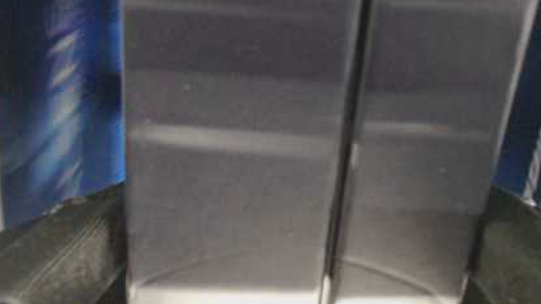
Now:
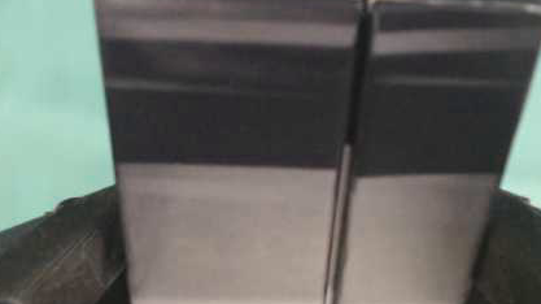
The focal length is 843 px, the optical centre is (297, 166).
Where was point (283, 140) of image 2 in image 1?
moved
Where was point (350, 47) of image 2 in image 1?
moved
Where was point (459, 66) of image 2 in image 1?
moved
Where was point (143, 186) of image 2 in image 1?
moved
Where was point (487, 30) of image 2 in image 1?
moved
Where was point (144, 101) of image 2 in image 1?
moved
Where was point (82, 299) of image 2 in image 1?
on the gripper
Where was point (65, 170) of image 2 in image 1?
out of view
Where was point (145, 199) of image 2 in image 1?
moved
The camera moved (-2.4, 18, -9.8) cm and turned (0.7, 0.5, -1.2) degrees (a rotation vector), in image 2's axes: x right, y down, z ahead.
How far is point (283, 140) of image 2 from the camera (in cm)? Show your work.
In image 1: it moved, so can't triangulate
Estimated depth ~ 9.8 cm
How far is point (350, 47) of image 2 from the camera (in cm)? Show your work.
In image 1: it moved, so can't triangulate
Estimated depth ~ 9.0 cm
